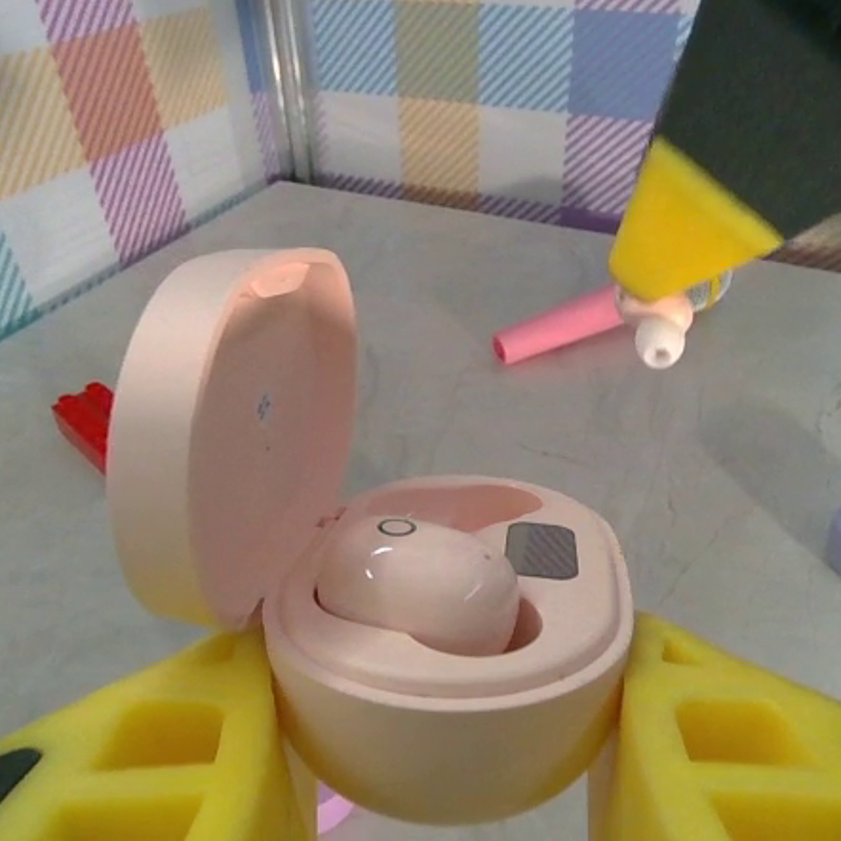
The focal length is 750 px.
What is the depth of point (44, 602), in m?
0.335
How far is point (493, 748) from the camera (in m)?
0.064
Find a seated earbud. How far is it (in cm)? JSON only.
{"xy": [421, 579], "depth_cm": 7.2}
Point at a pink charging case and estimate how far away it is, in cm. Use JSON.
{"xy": [234, 394], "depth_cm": 8.0}
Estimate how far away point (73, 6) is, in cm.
54.8
